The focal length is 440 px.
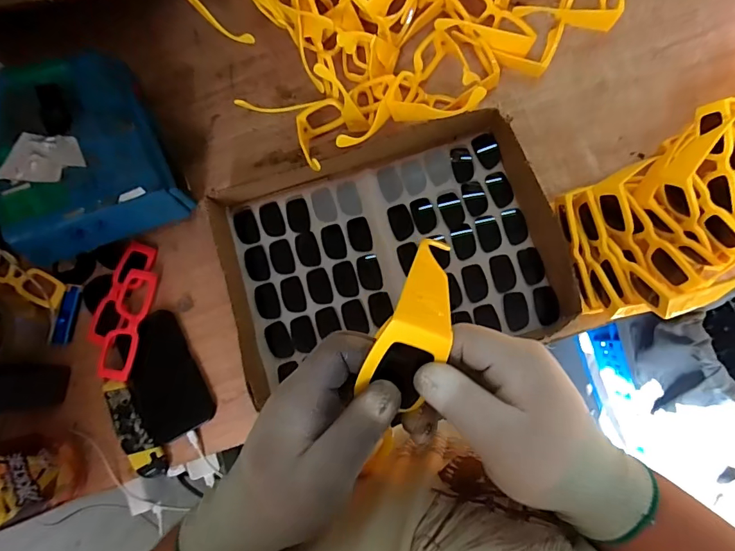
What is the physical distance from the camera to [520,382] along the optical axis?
22.9cm

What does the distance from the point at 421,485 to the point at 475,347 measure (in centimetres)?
10.4

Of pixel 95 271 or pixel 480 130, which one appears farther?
pixel 95 271

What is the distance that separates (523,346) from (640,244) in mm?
378

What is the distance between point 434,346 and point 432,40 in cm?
54.4

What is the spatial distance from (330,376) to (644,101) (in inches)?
25.10

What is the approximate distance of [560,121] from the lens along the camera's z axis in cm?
61.5

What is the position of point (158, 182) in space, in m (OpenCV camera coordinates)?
(-0.263, -0.118, 0.579)

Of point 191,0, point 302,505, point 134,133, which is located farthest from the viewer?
point 191,0

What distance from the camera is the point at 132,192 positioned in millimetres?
562

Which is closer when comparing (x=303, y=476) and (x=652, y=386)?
(x=303, y=476)

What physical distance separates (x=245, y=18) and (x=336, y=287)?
458 mm

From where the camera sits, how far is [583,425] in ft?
0.729

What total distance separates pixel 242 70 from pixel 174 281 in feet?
1.111

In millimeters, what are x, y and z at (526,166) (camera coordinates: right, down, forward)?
(208, -142, 558)

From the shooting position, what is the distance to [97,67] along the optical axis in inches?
24.28

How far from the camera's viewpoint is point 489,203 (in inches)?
23.67

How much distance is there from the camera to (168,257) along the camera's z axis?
0.657m

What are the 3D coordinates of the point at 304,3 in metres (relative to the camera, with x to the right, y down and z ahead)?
(-0.084, -0.371, 0.607)

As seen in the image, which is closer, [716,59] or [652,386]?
[716,59]

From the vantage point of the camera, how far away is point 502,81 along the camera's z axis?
0.631m

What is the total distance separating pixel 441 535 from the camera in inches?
9.71

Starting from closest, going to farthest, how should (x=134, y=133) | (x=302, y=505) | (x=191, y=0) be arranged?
1. (x=302, y=505)
2. (x=134, y=133)
3. (x=191, y=0)
